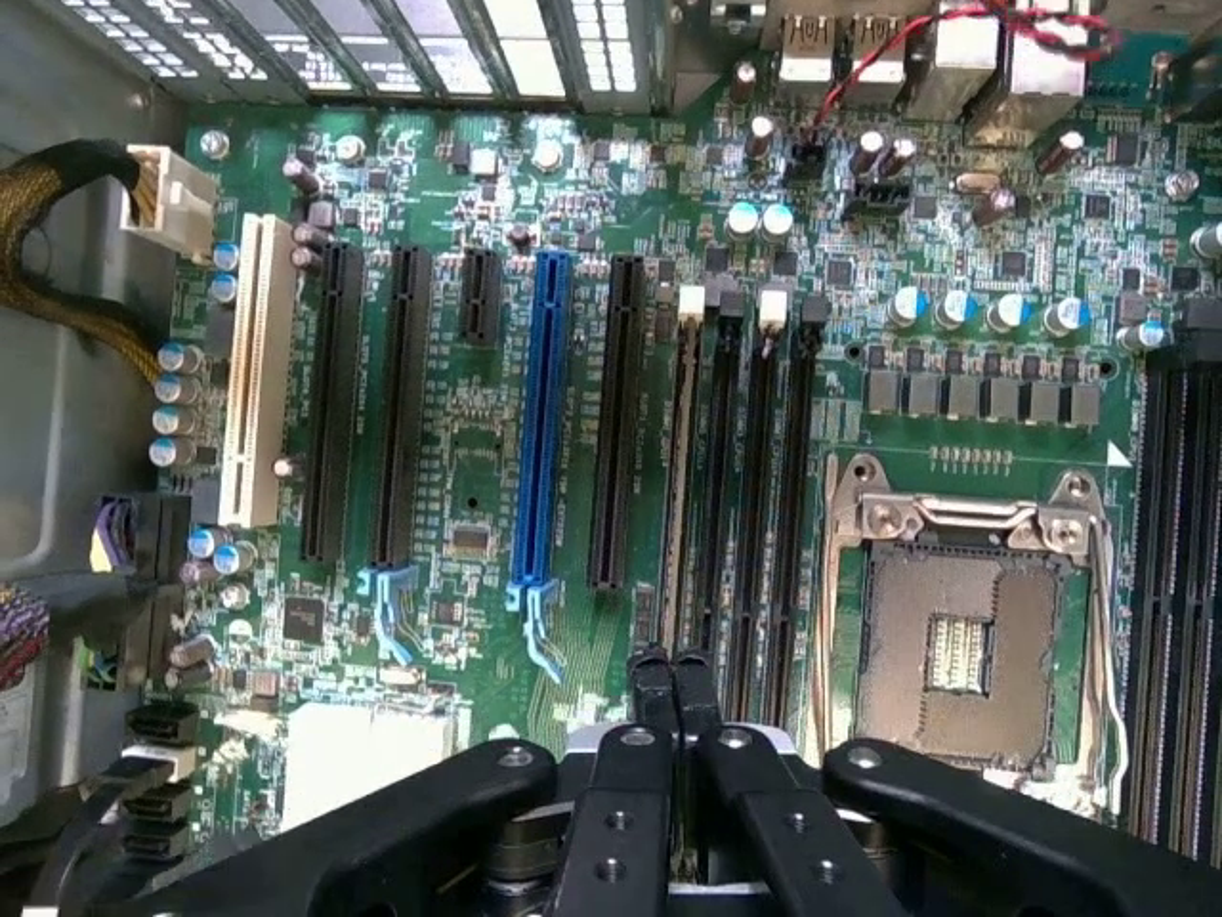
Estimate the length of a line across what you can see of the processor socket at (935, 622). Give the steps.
Real size ≈ 7.5 cm
Edge pixels: (817, 612), (1112, 639)
Apparent size = √((1112 - 817)² + (639 - 612)²) = 296 px
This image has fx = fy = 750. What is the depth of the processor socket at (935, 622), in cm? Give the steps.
Depth = focal length × real size / apparent size = 750 × 7.5 / 296 = 19.0 cm
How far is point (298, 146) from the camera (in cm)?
21.8
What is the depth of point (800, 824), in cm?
8.5
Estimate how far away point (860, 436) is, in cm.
20.3
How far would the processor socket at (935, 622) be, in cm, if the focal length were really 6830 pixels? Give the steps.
Depth = focal length × real size / apparent size = 6830 × 7.5 / 296 = 173.1 cm
